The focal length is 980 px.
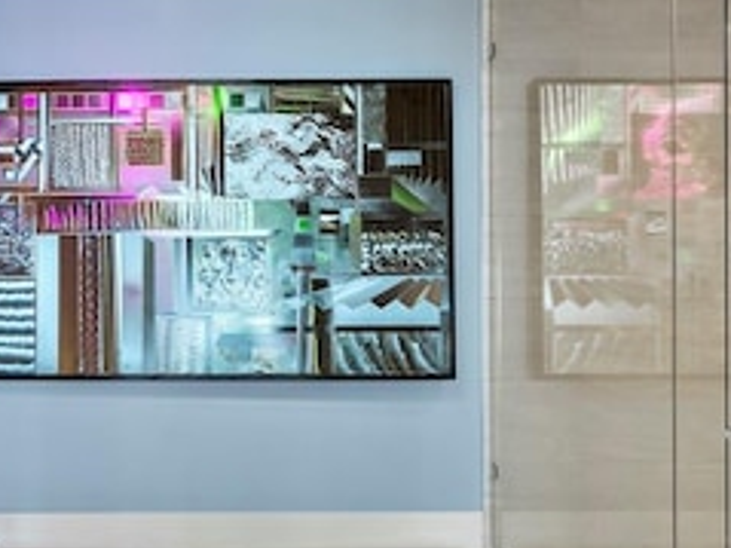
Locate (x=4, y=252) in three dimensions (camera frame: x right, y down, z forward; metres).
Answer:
(-1.23, -0.07, 3.17)

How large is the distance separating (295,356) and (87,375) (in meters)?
0.70

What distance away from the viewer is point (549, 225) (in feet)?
9.76

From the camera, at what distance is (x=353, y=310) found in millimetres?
3318

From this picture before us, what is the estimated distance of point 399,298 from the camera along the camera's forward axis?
335cm

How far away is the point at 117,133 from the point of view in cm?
325

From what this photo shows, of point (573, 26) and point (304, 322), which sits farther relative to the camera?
point (304, 322)

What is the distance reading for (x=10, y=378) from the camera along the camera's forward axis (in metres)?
3.16

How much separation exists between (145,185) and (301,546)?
4.35ft

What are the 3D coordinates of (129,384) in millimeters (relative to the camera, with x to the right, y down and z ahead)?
(-809, 376, 3241)

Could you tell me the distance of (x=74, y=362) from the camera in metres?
3.18

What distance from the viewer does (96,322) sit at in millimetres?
3192

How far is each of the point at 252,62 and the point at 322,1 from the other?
320 mm

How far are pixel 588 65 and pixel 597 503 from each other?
1120 mm

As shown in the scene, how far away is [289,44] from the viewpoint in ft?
11.1

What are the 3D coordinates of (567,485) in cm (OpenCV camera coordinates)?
(53, 58, 279)

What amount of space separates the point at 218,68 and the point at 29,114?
2.17 ft

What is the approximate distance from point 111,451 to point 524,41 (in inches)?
73.4

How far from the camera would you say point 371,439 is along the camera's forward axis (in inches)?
132
